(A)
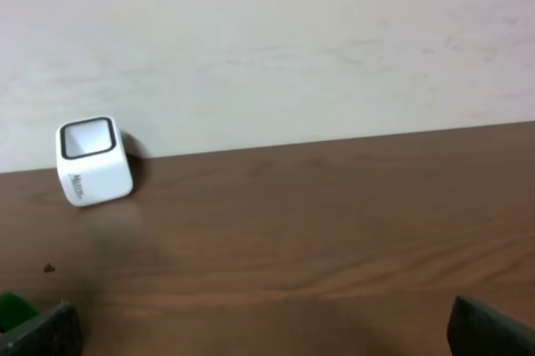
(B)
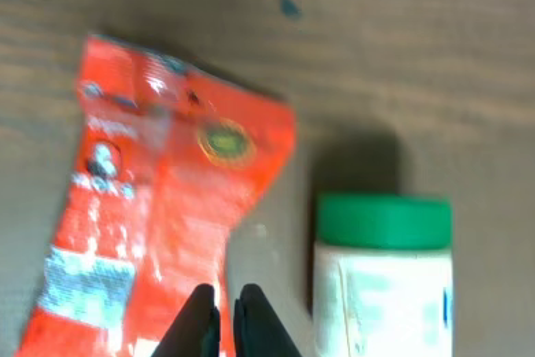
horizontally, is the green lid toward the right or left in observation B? Right.
